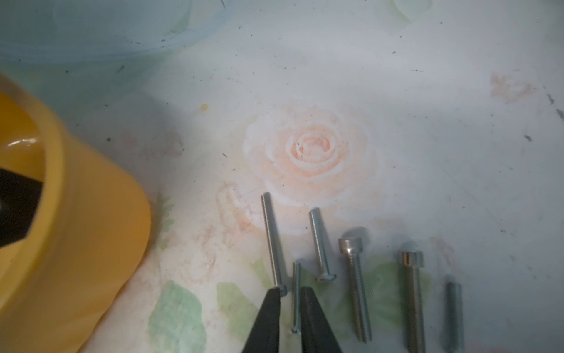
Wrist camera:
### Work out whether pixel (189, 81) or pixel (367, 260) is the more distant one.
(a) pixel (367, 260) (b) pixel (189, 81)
b

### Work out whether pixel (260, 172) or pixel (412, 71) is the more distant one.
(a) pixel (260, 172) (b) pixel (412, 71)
b

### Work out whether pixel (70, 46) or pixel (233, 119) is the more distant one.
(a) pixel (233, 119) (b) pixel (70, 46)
b

